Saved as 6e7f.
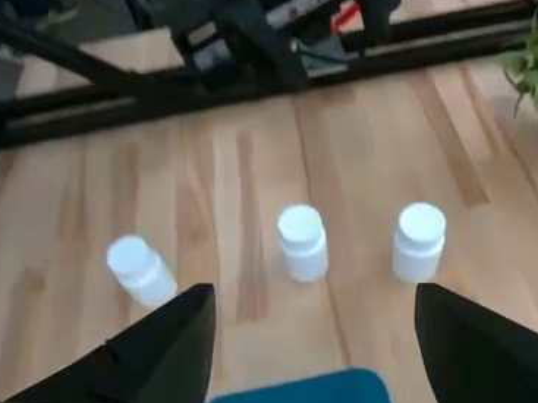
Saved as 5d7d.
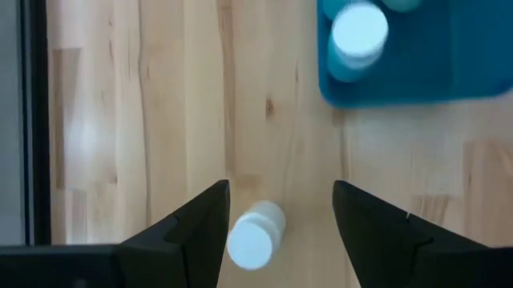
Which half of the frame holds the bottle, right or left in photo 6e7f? left
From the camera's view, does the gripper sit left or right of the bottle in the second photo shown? left
